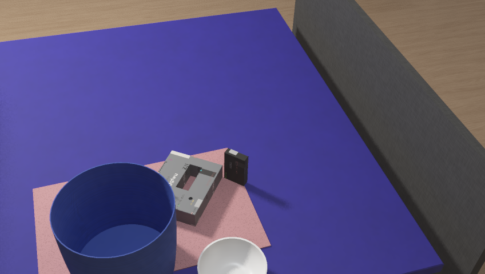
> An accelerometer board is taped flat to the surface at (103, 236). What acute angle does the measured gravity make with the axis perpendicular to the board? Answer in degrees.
0
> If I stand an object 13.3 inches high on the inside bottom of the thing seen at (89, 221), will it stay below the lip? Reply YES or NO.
NO
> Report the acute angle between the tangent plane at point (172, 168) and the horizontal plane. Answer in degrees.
0
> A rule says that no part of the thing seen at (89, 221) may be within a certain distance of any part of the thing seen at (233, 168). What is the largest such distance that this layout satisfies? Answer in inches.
7.3
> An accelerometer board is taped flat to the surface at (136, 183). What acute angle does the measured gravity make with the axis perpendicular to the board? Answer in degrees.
88
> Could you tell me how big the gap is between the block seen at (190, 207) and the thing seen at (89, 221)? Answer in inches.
1.2
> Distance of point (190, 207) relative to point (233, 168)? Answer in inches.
5.2
